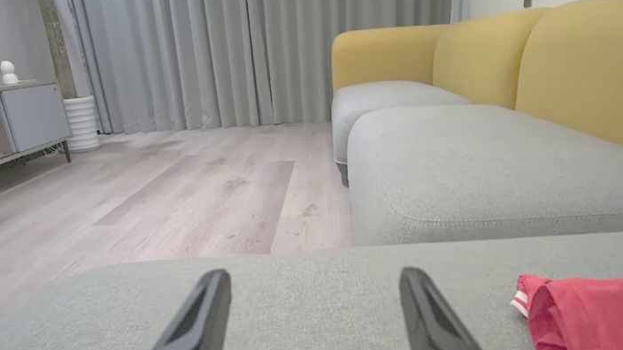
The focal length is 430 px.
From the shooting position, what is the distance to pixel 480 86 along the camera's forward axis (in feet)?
6.339

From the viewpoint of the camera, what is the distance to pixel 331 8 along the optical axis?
3.578 meters

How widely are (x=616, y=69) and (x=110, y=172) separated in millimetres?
2346

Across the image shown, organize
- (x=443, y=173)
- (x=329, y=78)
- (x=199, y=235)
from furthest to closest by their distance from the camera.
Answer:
(x=329, y=78) > (x=199, y=235) > (x=443, y=173)

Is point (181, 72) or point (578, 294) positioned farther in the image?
point (181, 72)

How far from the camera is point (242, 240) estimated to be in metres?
1.407

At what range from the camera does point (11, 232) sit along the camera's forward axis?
162.5 cm

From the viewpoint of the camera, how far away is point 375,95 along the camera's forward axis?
6.842ft

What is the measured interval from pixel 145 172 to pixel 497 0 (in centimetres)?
219.2

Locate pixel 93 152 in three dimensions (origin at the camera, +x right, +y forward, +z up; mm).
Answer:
(-1530, 3080, 155)

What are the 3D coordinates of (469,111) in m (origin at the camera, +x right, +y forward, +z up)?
(0.472, 1.338, 0.186)

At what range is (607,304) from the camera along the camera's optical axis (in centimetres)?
23.0

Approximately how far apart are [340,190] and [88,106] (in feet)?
6.958

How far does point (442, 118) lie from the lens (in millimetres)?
1213

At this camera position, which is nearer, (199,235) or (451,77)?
(199,235)

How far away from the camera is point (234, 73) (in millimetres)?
3703

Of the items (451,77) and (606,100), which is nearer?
(606,100)

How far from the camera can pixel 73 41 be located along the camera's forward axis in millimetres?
3600

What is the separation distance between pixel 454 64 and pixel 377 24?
1.416m

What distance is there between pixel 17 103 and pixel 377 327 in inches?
104.26

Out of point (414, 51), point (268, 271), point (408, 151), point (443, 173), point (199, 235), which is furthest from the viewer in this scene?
point (414, 51)

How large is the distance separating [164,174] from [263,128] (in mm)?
1325

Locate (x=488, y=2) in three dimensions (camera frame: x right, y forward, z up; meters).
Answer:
(1.056, 2.744, 1.020)
